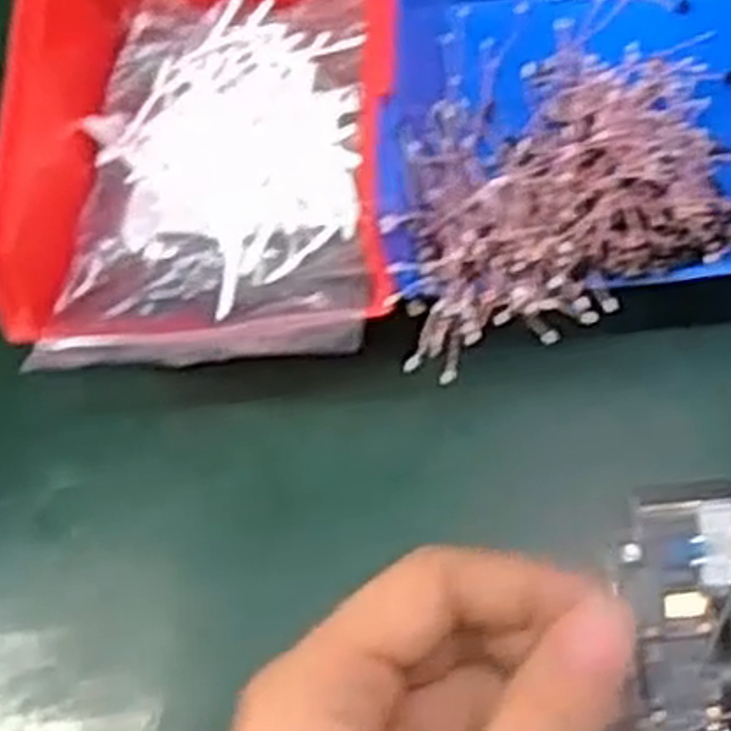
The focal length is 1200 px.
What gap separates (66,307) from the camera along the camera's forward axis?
38.6cm

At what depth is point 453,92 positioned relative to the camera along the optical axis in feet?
1.351

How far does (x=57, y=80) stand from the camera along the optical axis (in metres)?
0.408

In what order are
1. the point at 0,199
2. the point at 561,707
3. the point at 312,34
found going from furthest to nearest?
the point at 312,34
the point at 0,199
the point at 561,707

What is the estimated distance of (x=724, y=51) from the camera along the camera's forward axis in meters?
0.395

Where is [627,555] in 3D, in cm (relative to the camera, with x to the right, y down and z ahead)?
(7.3, 5.3, 33.4)

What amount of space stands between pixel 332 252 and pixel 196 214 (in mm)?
47

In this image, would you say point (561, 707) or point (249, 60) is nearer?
point (561, 707)

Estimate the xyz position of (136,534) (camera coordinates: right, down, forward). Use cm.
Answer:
(-7.3, 5.4, 42.3)

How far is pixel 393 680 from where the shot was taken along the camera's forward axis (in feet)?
0.914

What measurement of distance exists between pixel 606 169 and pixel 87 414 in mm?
179

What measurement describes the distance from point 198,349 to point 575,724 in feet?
0.523

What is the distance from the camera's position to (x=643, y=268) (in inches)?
13.48

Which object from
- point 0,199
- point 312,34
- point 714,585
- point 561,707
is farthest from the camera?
point 312,34

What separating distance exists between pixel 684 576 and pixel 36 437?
0.679 feet

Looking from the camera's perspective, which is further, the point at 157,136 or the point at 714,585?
the point at 157,136

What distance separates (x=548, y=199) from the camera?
0.358 m

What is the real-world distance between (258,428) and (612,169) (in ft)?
0.463

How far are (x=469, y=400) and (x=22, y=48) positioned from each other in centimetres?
17.9

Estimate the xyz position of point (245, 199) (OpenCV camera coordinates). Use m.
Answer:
(-0.037, -0.052, 0.385)

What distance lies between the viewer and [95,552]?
422 mm

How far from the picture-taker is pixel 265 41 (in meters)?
0.414

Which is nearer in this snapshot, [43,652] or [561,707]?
[561,707]
